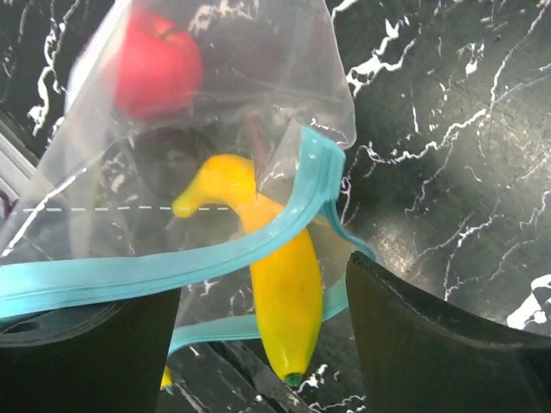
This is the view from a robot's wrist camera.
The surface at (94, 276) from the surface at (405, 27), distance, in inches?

Approx. 9.7 inches

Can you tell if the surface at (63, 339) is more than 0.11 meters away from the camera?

Nope

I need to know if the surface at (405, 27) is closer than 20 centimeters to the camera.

Nope

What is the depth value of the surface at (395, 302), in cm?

Approx. 9.2 centimeters

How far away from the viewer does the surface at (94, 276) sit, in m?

Approx. 0.098 meters

